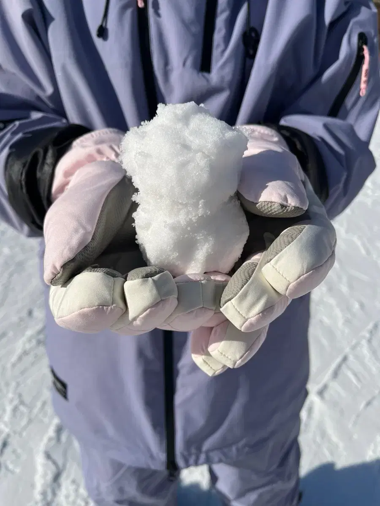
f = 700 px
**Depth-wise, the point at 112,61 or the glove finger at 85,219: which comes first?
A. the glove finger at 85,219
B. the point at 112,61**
A

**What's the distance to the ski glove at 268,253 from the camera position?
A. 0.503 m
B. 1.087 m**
A

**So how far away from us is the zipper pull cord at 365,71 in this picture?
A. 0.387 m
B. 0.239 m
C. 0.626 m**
C

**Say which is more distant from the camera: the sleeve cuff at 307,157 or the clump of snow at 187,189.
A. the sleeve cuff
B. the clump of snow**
A

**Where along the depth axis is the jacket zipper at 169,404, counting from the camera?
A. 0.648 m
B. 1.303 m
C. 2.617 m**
A

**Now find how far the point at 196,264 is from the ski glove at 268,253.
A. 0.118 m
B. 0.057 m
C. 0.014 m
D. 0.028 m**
B

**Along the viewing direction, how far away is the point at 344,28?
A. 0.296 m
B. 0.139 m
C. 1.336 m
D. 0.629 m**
D

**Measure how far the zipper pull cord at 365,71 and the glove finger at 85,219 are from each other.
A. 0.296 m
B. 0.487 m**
A

